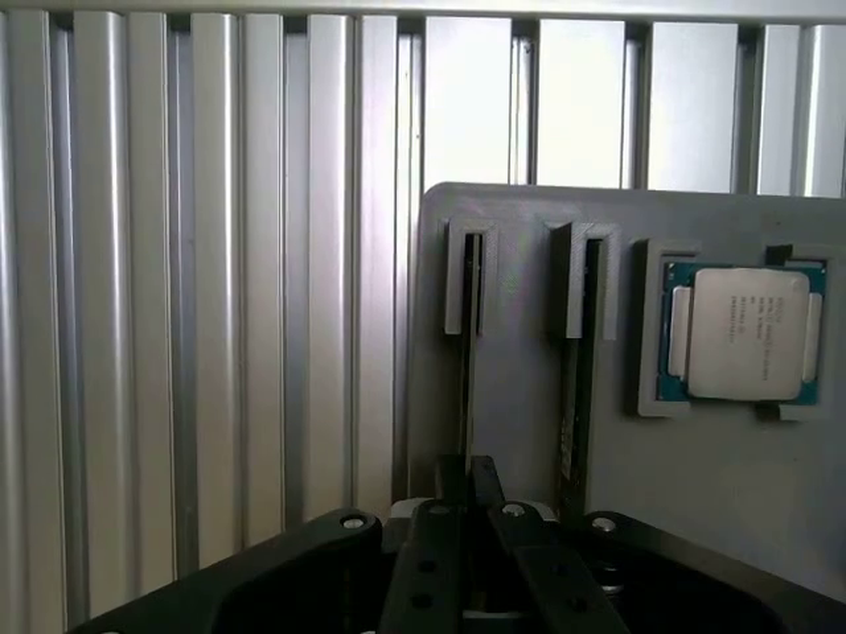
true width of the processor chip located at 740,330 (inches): 2.0
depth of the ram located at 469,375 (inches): 6.4
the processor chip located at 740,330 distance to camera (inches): 6.4
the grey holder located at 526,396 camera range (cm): 17.7
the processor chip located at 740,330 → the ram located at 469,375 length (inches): 3.4
